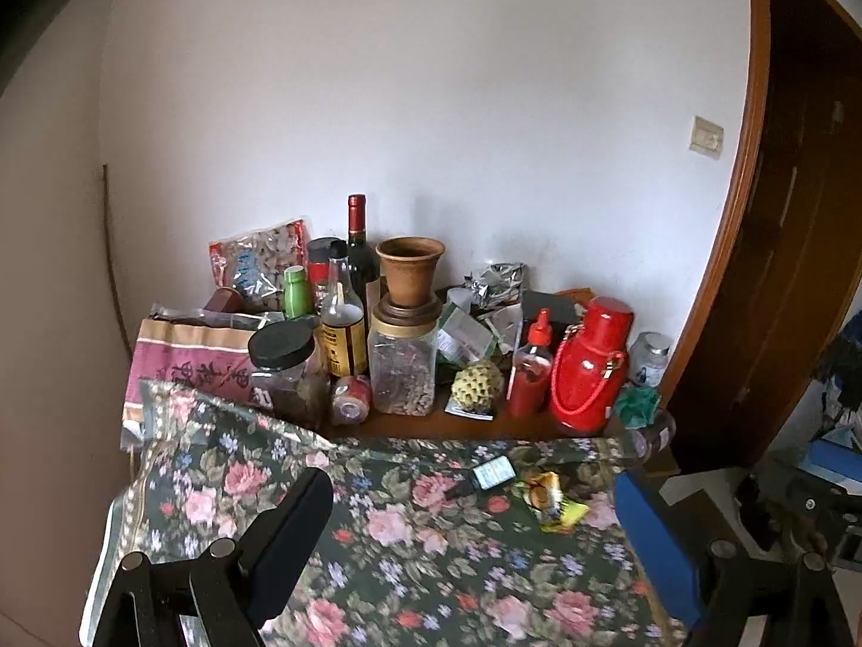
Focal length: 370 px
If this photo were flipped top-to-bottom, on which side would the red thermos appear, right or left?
right
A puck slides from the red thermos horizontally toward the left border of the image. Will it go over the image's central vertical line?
yes
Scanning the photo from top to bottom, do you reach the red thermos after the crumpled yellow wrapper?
no
